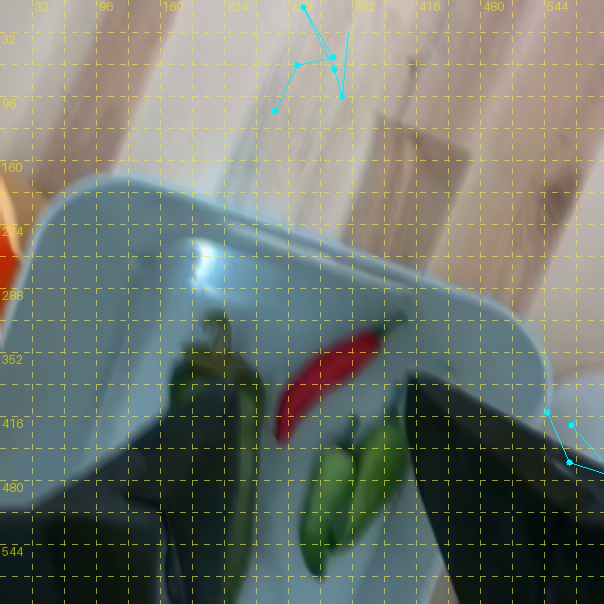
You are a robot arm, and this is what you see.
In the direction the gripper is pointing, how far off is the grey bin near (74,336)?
69 mm.
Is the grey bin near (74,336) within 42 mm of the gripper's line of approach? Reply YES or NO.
NO.
